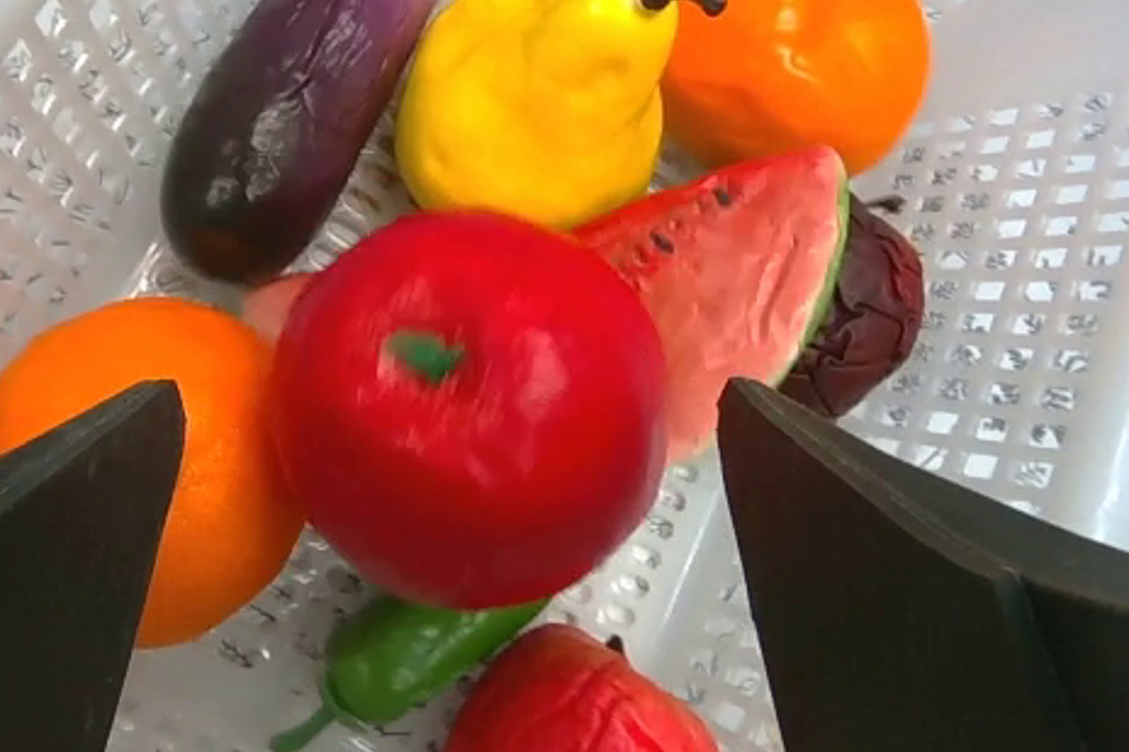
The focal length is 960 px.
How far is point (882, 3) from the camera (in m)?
0.268
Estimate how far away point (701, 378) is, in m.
0.228
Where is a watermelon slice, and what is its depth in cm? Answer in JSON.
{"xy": [733, 254], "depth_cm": 23.5}
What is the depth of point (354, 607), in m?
0.262
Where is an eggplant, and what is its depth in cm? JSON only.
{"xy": [285, 113], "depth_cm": 22.9}
